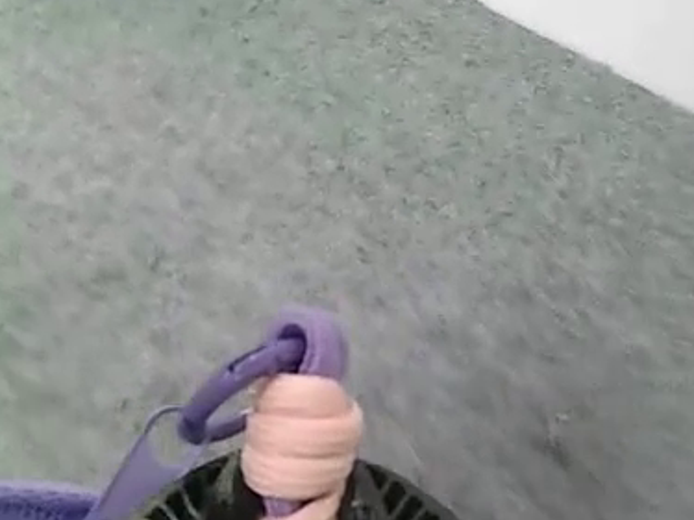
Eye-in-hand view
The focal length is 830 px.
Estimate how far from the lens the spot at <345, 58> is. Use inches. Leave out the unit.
18.8

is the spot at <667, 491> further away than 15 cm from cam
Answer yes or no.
yes

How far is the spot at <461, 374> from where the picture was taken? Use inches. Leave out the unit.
14.0

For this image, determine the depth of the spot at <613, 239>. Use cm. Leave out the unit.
40.7

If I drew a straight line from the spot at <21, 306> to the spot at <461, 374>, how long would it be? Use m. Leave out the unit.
0.194

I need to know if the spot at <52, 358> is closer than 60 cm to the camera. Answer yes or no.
yes

